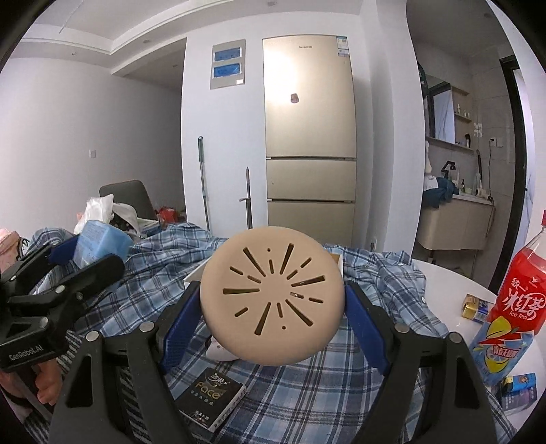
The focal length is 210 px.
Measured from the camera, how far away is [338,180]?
44.57 inches

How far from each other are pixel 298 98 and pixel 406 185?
0.86 meters

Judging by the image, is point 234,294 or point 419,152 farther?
point 419,152

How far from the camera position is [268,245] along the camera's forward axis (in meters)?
0.12

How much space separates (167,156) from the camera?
3.17 metres

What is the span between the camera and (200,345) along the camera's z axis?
0.24 meters

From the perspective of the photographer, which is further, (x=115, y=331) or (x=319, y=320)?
(x=115, y=331)

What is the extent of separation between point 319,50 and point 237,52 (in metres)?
0.93

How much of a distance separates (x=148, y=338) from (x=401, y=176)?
55.22 inches

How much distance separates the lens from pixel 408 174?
1.09 meters

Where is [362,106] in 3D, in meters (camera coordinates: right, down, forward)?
(0.741, -0.997, 1.390)

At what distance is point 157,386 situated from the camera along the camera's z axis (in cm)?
4.2

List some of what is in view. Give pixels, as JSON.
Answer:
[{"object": "red iced tea bottle", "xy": [515, 307]}]

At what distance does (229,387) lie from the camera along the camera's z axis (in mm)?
161

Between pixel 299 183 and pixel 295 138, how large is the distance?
0.847 feet

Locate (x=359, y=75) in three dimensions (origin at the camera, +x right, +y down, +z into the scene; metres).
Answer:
(0.732, -1.274, 1.300)

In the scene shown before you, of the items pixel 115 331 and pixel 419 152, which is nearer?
pixel 115 331

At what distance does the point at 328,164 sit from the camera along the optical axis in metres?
1.11
